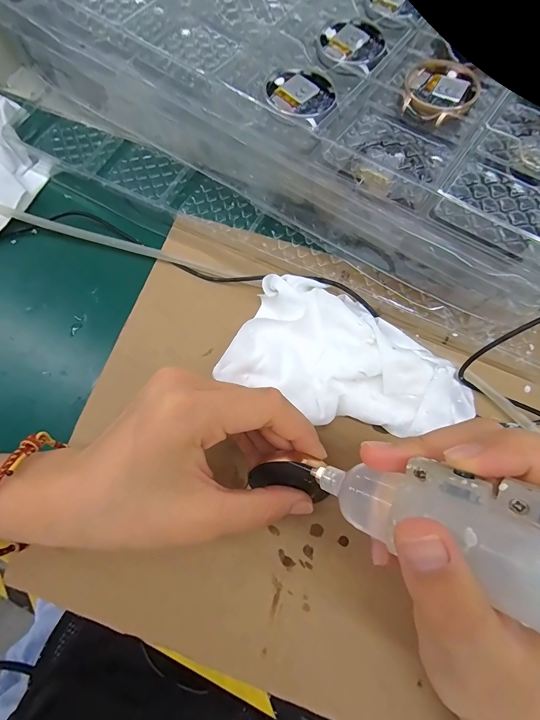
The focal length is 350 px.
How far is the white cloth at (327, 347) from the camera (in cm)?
20.9
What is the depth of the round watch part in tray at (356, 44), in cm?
22.2
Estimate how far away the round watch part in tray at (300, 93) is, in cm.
20.9
